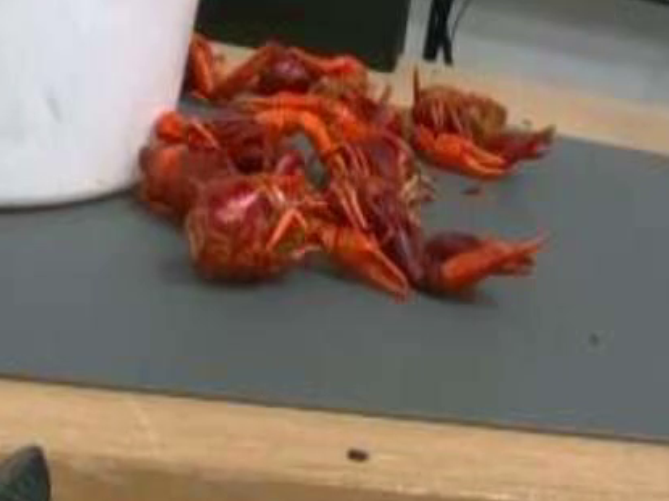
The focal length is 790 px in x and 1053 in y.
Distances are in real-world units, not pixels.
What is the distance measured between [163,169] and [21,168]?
5.6 centimetres

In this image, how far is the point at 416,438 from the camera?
0.229m

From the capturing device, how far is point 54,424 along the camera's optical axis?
20.1 centimetres

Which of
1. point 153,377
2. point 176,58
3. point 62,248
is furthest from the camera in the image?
point 176,58

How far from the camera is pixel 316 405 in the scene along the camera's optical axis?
9.13 inches

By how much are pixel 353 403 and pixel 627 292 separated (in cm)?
18.7

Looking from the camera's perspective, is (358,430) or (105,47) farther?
(105,47)

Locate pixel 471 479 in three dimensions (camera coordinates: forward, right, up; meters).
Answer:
(0.217, 0.038, -0.048)

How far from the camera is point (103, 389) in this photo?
21.9 centimetres

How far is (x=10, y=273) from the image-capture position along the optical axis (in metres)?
0.265

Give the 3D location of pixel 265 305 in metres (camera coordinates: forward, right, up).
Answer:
(0.281, -0.025, -0.015)

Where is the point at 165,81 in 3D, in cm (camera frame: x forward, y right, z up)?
(34.6, -7.4, 5.4)

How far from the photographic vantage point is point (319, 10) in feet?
2.389

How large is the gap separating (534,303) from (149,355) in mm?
171

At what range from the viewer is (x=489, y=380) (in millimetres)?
266

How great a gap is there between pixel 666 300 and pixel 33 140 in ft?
0.933

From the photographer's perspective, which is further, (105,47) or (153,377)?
(105,47)

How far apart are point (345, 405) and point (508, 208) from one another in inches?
9.28

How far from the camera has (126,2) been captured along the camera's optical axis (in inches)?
12.01

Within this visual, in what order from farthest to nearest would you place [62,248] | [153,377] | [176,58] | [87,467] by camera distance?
[176,58]
[62,248]
[153,377]
[87,467]

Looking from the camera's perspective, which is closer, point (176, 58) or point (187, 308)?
point (187, 308)

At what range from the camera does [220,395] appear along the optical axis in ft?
0.743

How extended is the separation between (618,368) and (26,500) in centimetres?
24.2
